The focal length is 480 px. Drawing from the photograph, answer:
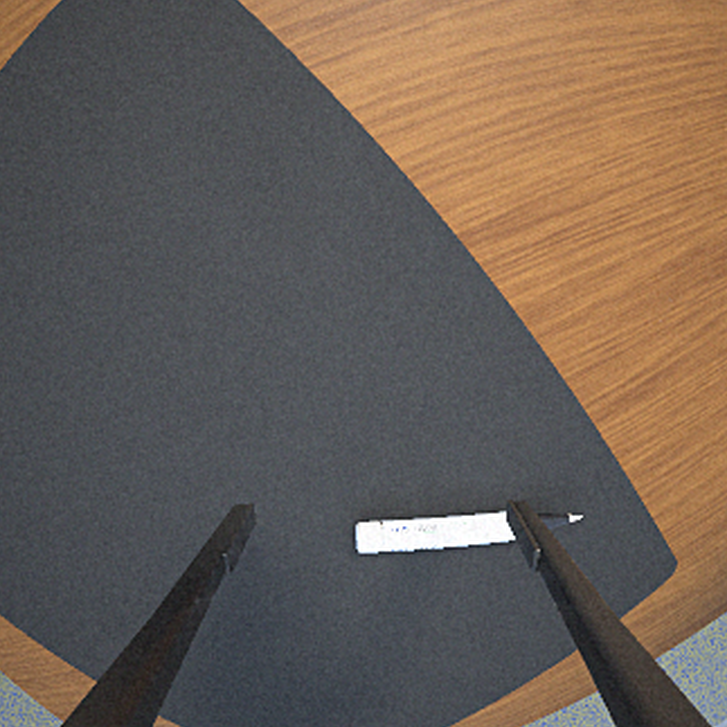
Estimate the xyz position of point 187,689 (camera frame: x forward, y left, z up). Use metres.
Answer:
(0.211, 0.098, -0.179)

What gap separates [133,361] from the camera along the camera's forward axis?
152mm

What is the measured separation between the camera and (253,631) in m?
0.198

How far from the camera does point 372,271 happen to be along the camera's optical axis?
151 mm

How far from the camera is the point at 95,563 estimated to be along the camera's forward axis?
0.585ft

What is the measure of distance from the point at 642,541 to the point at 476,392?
0.444 feet

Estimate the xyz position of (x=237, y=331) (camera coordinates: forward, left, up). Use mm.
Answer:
(153, 41, 10)

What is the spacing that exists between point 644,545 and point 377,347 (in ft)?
0.587

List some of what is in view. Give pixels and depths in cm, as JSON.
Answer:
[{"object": "marker", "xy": [442, 532], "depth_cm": 17.4}]

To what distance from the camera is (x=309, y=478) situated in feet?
0.567

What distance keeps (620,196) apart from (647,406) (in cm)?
8.9

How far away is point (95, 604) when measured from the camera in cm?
18.6

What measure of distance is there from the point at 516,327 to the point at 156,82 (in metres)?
0.145

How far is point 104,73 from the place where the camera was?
120 millimetres

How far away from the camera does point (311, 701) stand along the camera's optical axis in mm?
221
